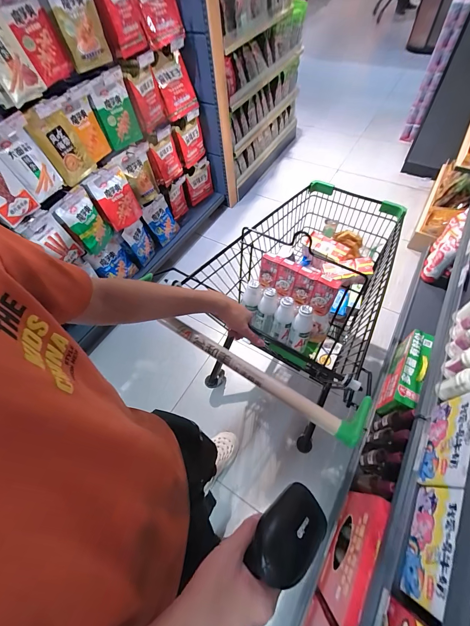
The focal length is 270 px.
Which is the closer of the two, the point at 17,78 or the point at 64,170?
the point at 17,78

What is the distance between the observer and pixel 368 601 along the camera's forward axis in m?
0.63

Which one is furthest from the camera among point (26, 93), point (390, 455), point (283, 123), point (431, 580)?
point (283, 123)

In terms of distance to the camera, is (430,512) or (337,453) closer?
(430,512)

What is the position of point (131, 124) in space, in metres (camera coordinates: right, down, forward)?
(-0.495, -0.905, 1.269)

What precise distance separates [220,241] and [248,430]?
1281 millimetres

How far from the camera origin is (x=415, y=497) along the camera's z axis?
0.69m

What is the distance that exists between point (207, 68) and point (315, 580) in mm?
2208

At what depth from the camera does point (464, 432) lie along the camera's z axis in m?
0.61

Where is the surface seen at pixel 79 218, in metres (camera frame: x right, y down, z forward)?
(-0.711, -0.435, 1.232)

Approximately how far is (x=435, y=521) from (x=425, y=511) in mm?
53

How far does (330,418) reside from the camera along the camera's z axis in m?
0.42

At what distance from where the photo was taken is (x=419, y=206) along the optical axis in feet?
6.46

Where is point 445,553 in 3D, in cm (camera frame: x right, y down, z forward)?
(40.9, 46.5, 53.0)

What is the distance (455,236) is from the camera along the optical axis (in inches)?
50.14

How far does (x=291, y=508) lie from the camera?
0.32 meters

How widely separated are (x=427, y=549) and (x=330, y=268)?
0.79 m

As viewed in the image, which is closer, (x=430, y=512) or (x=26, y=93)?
(x=430, y=512)

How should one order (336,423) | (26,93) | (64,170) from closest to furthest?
(336,423), (26,93), (64,170)

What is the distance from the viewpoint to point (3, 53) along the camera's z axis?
0.85 metres

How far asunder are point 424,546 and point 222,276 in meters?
0.81

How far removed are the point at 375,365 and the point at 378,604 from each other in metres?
0.91

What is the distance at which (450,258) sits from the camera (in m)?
1.27
